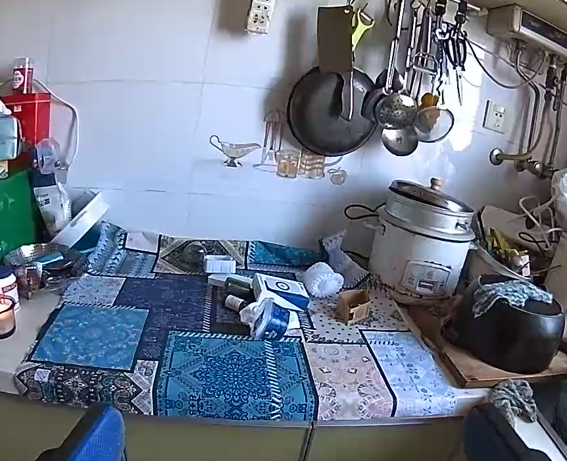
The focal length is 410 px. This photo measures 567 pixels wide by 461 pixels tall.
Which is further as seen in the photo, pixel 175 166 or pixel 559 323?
pixel 175 166

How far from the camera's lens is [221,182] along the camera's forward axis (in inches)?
40.86

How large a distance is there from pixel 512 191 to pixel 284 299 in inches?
32.47

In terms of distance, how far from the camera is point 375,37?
3.059 ft

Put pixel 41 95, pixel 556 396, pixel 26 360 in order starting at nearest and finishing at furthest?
pixel 26 360, pixel 556 396, pixel 41 95

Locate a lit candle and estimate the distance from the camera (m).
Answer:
(0, 315), 0.582 m

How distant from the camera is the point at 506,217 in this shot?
1052 millimetres

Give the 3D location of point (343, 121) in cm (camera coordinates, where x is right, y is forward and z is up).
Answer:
(14.3, 94.8, 26.6)

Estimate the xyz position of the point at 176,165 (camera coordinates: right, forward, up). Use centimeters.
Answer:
(-27.3, 100.8, 17.1)

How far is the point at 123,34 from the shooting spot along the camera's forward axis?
0.884 m

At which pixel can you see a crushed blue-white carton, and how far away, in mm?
(272, 319), 708 mm

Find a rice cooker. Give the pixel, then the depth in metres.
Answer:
(423, 245), 0.874 metres

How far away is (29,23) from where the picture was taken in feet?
2.711

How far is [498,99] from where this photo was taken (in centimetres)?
102.8

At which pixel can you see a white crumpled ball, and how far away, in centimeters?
(322,278), 90.3 centimeters

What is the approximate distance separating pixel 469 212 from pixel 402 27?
48.5 centimetres

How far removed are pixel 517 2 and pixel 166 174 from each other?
1017mm

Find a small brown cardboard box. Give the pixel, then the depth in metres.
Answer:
[354, 304], 0.901 metres

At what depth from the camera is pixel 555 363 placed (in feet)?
2.305

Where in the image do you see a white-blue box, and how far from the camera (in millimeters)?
[285, 288], 851 millimeters

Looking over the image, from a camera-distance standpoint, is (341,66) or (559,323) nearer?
(559,323)

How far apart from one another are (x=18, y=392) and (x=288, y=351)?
487 millimetres

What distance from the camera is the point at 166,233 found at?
105.6cm
